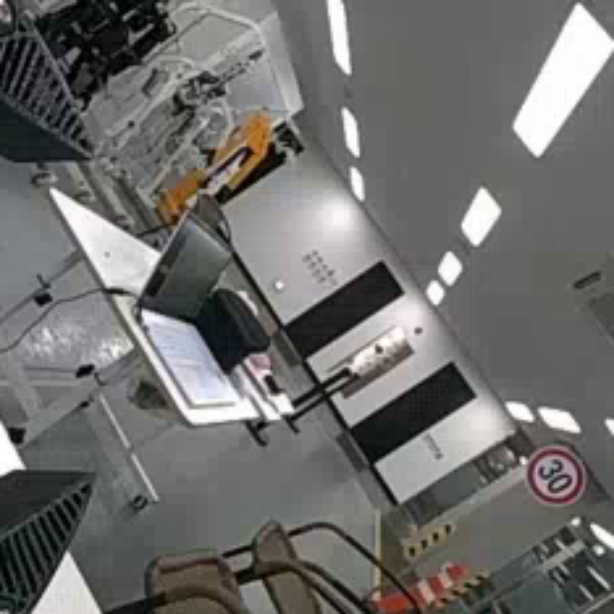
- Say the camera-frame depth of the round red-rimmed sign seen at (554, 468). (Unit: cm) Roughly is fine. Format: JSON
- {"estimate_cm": 451}
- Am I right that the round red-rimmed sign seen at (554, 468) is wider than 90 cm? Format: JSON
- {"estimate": false}
